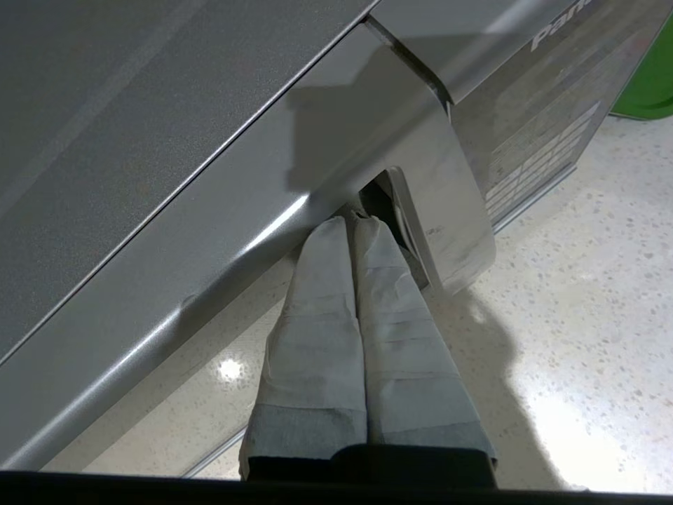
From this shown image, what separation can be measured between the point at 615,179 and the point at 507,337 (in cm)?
14.6

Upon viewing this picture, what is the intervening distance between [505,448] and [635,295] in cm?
14.6

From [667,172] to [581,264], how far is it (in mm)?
92

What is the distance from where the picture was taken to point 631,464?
1.055 ft

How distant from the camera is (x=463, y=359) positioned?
14.32 inches

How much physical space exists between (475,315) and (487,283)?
2.8 centimetres

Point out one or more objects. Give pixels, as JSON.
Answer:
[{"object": "curved silver handle", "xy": [442, 210]}]

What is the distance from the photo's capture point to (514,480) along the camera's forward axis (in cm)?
33.7

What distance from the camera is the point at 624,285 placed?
1.128 feet

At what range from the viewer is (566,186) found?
0.368 metres

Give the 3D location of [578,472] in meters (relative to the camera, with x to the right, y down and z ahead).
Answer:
(0.170, 0.156, 0.329)

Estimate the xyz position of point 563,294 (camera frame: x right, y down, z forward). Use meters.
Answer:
(0.172, 0.032, 0.353)

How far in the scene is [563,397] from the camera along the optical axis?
0.340 metres

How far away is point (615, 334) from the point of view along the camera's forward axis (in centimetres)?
34.0

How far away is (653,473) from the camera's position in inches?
12.50
